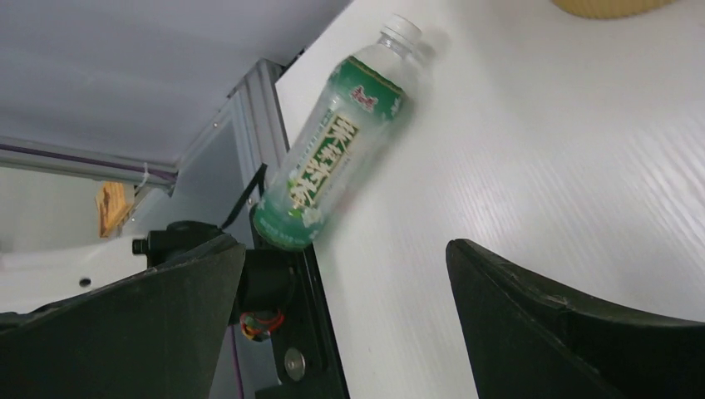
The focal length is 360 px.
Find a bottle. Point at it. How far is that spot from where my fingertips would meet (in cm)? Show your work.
Where the fingertips would meet: at (343, 242), depth ≈ 14.9 cm
Bottle: at (363, 97), depth ≈ 27.5 cm
Forward = object depth − fingertip depth = 27.5 − 14.9 = 12.6 cm
Right of the fingertips ≈ 1.3 cm
Down from the fingertips ≈ -9.5 cm
Straight-line distance = √(forward² + right² + down²) = √(12.6² + 1.3² + (-9.5)²) = 15.8 cm
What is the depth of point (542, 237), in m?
0.228
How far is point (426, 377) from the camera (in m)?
0.268
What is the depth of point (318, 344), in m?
0.335
